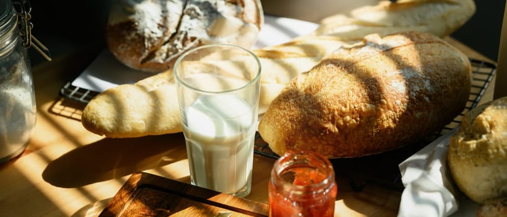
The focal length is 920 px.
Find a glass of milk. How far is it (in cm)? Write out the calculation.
Position in the image: (219, 115)
Endpoints: (216, 44), (224, 192)
Size in the image = √((224 - 216)² + (192 - 44)²) = 148 px
Real size ≈ 14.6 cm
Distance = focal length · real size / size in the image = 920 · 14.6 / 148 = 90.8 cm
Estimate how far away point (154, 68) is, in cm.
112.4
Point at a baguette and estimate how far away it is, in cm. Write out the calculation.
Position in the image: (163, 99)
Endpoints: (83, 125), (341, 43)
Size in the image = √((341 - 83)² + (125 - 43)²) = 271 px
Real size ≈ 29.5 cm
Distance = focal length · real size / size in the image = 920 · 29.5 / 271 = 100.1 cm
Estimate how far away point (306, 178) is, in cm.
85.4
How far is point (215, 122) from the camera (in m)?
0.886
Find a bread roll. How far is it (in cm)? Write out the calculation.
Position in the image: (370, 97)
Endpoints: (258, 130), (470, 67)
Size in the image = √((470 - 258)² + (130 - 67)²) = 221 px
Real size ≈ 22.7 cm
Distance = focal length · real size / size in the image = 920 · 22.7 / 221 = 94.5 cm
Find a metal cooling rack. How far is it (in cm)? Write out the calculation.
Position in the image: (367, 164)
Endpoints: (60, 93), (454, 127)
Size in the image = √((454 - 60)² + (127 - 93)²) = 395 px
Real size ≈ 42.0 cm
Distance = focal length · real size / size in the image = 920 · 42.0 / 395 = 97.8 cm
